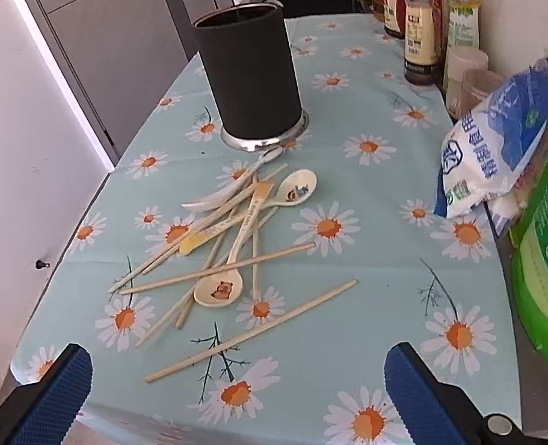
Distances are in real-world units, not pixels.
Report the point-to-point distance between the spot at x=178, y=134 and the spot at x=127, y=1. roughly 118.3 cm
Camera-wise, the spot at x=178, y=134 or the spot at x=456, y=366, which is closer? the spot at x=456, y=366
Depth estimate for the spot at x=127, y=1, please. roughly 126.2 cm
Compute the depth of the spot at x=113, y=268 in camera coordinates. roughly 36.5 cm
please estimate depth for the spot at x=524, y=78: roughly 26.9 cm
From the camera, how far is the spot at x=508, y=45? roughly 33.9 cm
